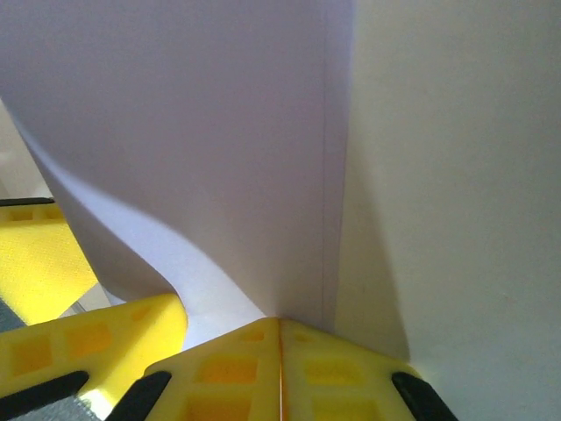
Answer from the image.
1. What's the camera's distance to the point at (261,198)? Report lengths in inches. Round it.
about 3 inches
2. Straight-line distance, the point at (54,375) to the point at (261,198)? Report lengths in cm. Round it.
about 6 centimeters
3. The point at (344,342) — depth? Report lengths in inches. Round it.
about 3 inches
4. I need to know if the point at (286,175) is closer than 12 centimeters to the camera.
yes
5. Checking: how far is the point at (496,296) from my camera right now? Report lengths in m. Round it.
about 0.05 meters
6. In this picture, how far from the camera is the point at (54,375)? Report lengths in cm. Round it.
about 8 centimeters
